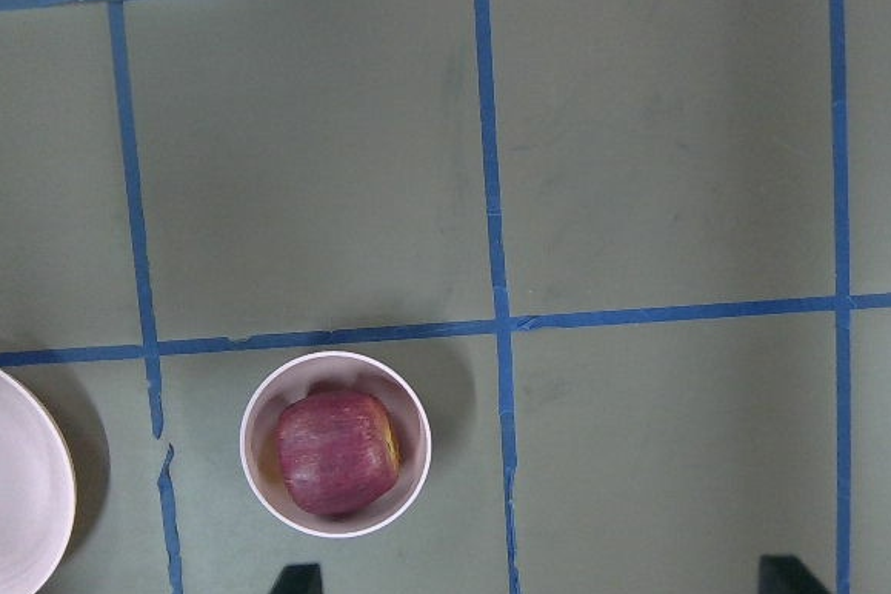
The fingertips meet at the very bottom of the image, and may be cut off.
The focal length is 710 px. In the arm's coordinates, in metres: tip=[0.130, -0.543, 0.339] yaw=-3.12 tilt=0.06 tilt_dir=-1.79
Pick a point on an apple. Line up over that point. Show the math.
Apple: pixel (337, 447)
Going straight down, the gripper lands at: (498, 381)
Offset right in the image ≈ -0.101 m
Offset up in the image ≈ -0.030 m
Image right, in the arm's axes = (cos(yaw), sin(yaw)) = (cos(-3.12), sin(-3.12)) = (-1.000, -0.022)
Image up, in the arm's axes = (-sin(yaw), cos(yaw)) = (0.022, -1.000)
Move = offset right × image right + offset up × image up = -0.101 × (-1.000, -0.022) + (-0.030) × (0.022, -1.000) = (0.100, 0.032) m
Goal = tip + move = (0.130, -0.543) + (0.100, 0.032) = (0.230, -0.511) m
Distance to move = √(0.100² + 0.032²) = 0.105 m
Lined up already (within 0.02 m)? 0.105 ≥ 0.02, so no
